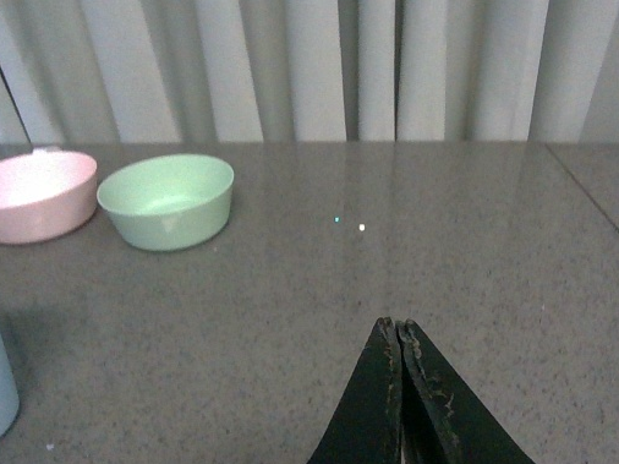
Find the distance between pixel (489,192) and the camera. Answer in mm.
500 mm.
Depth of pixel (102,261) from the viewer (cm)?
42.5 cm.
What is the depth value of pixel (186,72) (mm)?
636 mm.
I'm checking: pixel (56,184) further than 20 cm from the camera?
Yes.
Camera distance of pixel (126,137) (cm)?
66.8 cm.
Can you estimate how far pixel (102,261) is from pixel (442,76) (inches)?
17.1 in.
